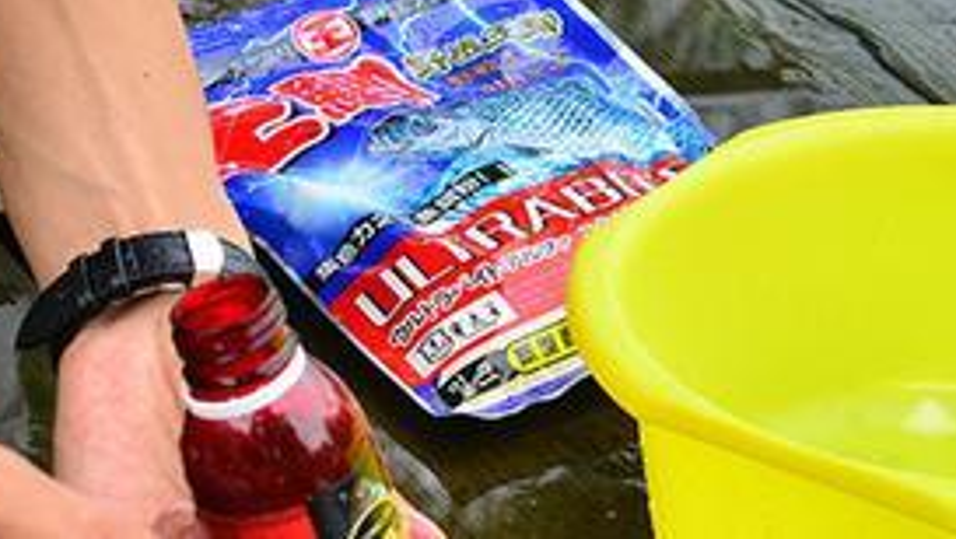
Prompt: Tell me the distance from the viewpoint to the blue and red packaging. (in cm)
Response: 120.4

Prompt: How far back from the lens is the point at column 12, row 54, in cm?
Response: 110.8

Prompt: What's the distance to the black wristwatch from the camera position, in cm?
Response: 103.4

